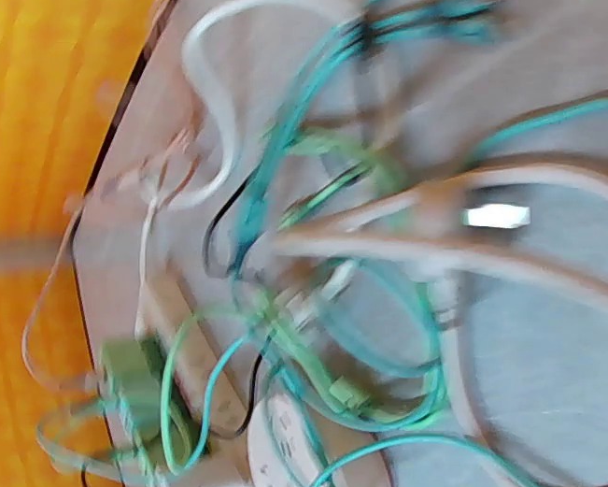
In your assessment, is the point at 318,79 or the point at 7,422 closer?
the point at 318,79

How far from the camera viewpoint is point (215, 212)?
420 millimetres

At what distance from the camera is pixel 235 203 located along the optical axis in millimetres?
389

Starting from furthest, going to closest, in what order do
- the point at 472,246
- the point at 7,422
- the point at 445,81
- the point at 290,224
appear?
the point at 7,422 → the point at 290,224 → the point at 445,81 → the point at 472,246

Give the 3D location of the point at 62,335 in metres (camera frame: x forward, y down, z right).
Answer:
(0.895, 0.140, -0.371)

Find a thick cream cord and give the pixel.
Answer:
(594, 178)

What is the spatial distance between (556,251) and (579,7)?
83mm

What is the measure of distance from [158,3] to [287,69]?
241 mm

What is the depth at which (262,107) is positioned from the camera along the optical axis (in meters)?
0.36

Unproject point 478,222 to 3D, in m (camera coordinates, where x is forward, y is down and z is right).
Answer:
(0.216, -0.007, 0.062)

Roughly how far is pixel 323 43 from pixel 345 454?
19.9cm

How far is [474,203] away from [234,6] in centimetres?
19.9

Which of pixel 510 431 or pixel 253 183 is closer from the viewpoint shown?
pixel 510 431

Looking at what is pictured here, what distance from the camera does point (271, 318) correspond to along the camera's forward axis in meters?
0.32

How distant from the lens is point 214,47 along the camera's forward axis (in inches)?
16.15

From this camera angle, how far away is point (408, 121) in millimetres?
257

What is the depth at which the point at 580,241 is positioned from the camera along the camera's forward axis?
191 mm

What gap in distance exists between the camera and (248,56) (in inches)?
14.56
